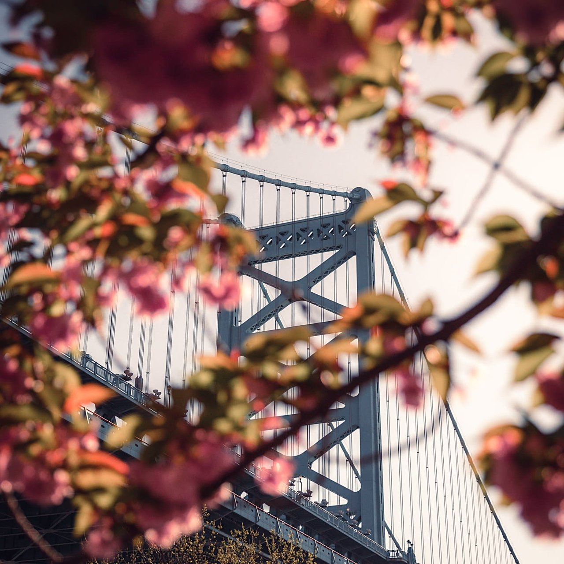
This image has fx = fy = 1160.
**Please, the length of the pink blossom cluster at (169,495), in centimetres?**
That's around 15.6 cm.

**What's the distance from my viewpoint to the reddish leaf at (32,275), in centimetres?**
The camera is 109.0 cm from the reddish leaf at (32,275).

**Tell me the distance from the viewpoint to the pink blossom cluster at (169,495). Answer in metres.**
That's 1.055 m.

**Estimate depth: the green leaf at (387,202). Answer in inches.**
About 42.9 in from the camera.

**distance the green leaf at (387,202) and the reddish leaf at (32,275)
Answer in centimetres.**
34.1 cm or so.

